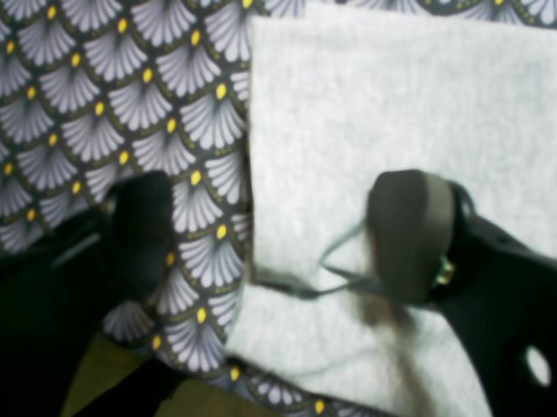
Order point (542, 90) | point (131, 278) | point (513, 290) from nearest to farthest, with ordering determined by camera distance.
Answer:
point (513, 290) < point (131, 278) < point (542, 90)

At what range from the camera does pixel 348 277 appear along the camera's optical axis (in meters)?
0.122

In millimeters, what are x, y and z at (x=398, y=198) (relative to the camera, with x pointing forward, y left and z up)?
(87, -33, 3)

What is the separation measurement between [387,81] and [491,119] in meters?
0.042

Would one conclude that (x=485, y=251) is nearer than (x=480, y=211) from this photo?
Yes

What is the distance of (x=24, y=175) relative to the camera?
15.9 centimetres

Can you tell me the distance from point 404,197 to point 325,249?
4.1 centimetres

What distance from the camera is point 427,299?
83mm

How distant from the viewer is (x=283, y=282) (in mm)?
125

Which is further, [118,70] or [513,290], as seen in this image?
[118,70]

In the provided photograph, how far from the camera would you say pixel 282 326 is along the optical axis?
0.124m

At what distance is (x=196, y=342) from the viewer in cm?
14.2

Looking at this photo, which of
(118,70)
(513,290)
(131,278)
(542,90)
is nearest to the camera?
(513,290)

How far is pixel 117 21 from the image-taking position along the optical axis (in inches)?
5.86

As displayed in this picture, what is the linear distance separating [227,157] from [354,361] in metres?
0.101

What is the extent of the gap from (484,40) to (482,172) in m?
0.051

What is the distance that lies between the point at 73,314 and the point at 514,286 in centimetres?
9.3

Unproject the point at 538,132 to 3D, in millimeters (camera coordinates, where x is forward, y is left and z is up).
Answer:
(118, -97, 29)

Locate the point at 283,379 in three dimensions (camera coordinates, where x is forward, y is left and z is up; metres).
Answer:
(0.136, -0.002, -0.074)

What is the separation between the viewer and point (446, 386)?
12.2 cm

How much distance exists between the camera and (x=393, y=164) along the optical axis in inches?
4.97

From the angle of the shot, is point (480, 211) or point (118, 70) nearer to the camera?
point (480, 211)

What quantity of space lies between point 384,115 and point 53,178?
0.159 meters
